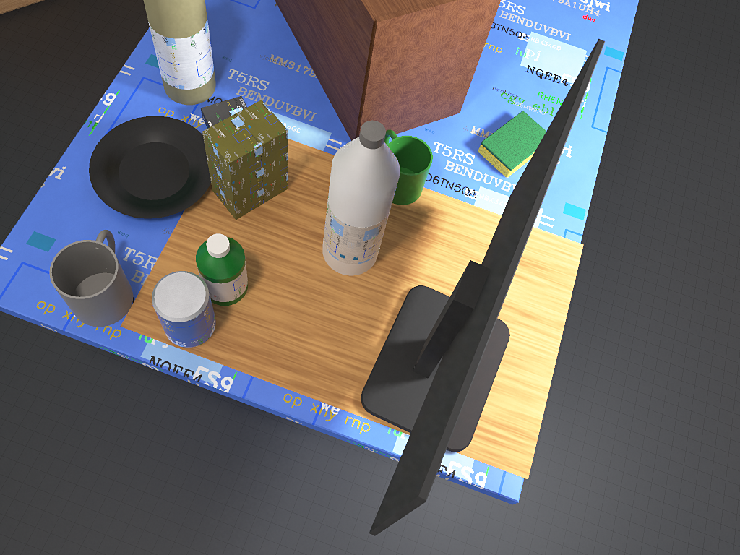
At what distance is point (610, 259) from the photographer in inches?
80.26

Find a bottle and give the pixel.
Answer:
(222, 269)

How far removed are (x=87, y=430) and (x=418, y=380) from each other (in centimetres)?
102.5

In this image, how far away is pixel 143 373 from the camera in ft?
5.710

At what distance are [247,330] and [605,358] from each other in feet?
4.000

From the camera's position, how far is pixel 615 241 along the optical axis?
81.39 inches

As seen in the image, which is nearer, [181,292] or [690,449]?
[181,292]

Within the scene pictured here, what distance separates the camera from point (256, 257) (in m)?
1.070

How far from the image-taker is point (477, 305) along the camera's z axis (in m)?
0.765

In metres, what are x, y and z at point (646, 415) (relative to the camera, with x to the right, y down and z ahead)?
(0.738, 0.370, 1.846)

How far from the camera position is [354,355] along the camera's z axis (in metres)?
1.022

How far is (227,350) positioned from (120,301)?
0.163 metres

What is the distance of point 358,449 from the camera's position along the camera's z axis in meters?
1.722

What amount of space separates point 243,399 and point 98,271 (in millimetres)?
288

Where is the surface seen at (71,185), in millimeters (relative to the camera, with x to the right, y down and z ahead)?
(-469, -145, 1087)

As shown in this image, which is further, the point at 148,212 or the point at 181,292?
the point at 148,212

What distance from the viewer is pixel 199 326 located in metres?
0.941

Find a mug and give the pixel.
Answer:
(411, 162)

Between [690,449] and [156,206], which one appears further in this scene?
[690,449]
